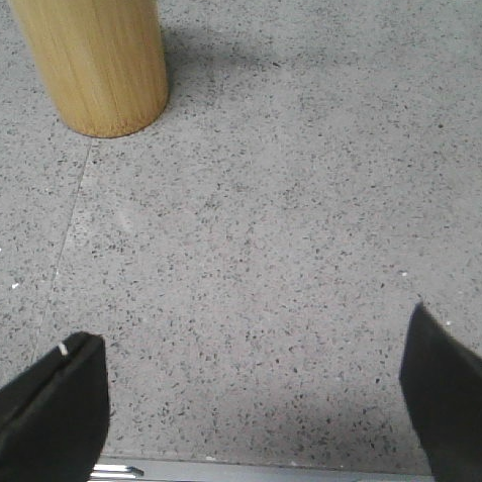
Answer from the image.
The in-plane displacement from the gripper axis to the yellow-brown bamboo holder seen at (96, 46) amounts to 0.085 metres to the left and 0.067 metres up.
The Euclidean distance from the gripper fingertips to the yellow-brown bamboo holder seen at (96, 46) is 0.224 metres.
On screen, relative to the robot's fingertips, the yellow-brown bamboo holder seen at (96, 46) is higher.
